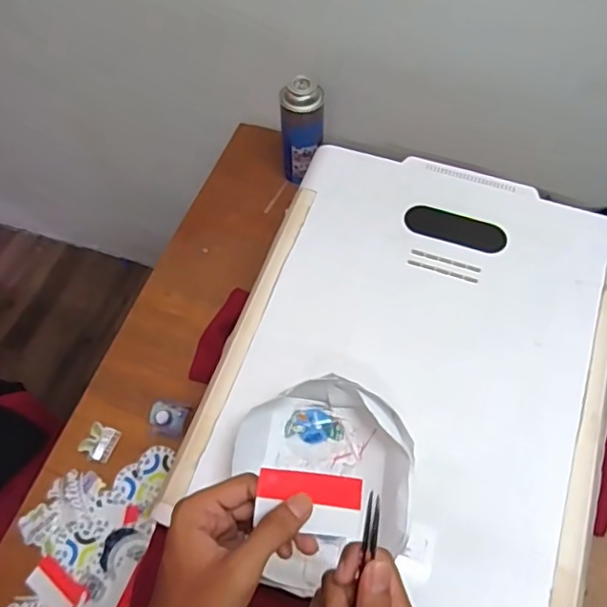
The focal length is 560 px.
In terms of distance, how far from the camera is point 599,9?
0.767 m

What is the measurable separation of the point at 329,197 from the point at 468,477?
0.361 meters

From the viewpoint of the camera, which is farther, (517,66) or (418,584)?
(517,66)

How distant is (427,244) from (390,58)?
1.071ft

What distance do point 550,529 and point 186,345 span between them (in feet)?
1.624

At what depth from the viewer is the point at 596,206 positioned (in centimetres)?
89.8

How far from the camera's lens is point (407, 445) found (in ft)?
1.700

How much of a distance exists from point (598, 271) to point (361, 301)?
0.902 ft

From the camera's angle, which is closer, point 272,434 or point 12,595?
point 272,434

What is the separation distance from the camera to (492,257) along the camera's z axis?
0.658 m

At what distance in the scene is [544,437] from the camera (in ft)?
1.858

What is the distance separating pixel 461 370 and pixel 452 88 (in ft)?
1.554

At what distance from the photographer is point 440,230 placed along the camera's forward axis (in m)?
0.680

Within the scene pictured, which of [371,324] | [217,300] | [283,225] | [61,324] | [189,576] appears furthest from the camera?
[61,324]

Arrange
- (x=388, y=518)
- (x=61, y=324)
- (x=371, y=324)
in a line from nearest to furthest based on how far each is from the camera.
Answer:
(x=388, y=518) → (x=371, y=324) → (x=61, y=324)

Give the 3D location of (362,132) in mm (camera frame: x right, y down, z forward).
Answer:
(94, -274, 904)

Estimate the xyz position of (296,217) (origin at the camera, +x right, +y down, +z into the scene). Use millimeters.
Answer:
(-9, -106, 695)

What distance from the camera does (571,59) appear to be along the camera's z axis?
31.89 inches

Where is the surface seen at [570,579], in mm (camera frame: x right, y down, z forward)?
(239, 248, 506)

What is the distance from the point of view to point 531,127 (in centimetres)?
87.1

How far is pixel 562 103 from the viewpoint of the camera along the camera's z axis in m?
0.843

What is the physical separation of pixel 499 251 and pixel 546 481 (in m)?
0.261

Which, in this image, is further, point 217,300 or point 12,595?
point 217,300
